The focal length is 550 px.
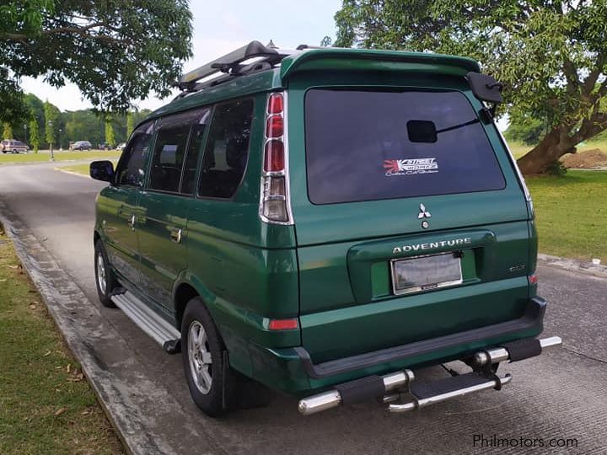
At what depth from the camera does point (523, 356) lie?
313cm

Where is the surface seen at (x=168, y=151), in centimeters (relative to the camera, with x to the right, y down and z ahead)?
(-102, -57, 412)

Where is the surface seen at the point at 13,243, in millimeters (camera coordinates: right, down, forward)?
(-4790, 272, 9062)

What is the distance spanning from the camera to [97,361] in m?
4.37

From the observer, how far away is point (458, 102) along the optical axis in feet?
10.9

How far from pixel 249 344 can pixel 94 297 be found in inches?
162

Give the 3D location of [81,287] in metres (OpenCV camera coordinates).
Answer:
(-2.76, 0.75, 6.80)

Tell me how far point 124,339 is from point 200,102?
2.44 metres

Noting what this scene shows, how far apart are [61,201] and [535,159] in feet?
58.0

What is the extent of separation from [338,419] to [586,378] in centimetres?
189

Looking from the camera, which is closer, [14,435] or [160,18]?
[14,435]

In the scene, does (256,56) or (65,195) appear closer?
(256,56)

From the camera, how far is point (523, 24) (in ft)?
52.6

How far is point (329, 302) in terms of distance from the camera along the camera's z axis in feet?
8.88

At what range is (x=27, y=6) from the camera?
36.9 feet

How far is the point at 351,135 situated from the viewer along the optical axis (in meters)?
2.93

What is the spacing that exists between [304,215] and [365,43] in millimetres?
20152

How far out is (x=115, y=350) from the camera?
15.4ft

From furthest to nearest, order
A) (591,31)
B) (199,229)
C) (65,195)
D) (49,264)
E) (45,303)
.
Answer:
1. (65,195)
2. (591,31)
3. (49,264)
4. (45,303)
5. (199,229)

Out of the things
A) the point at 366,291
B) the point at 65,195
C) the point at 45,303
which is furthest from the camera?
the point at 65,195

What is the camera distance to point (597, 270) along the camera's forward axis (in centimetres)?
708

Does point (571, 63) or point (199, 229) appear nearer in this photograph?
point (199, 229)

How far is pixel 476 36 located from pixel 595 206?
6537mm
